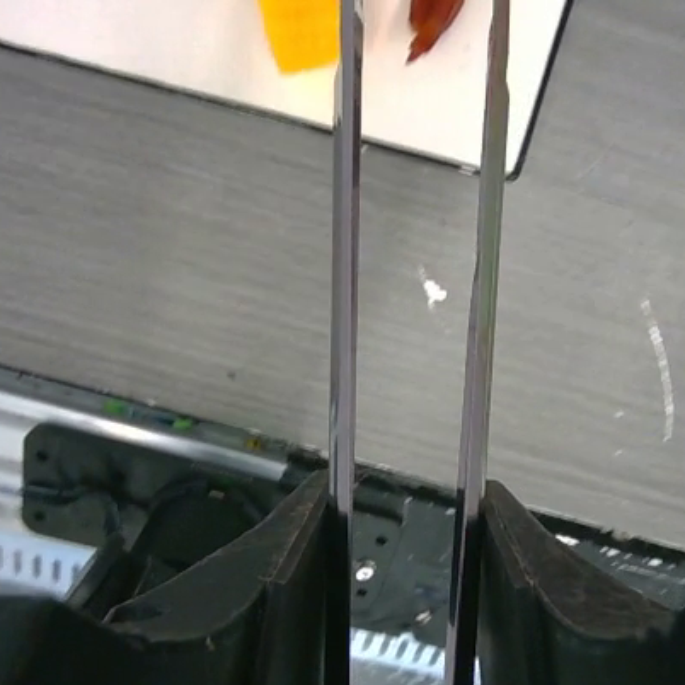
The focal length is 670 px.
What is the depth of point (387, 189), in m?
0.283
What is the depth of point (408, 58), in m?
0.233
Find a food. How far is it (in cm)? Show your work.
Location: (302, 29)
Opposite edges: (268, 37), (338, 37)
Size in pixels = 338 - 268 = 70 px
Actual size: about 2.4 cm
Distance = focal length * actual size / size in pixels = 670 * 2.4 / 70 = 23.0 cm
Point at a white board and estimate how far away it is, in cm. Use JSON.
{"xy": [200, 46], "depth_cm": 24.2}
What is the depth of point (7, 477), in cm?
35.4
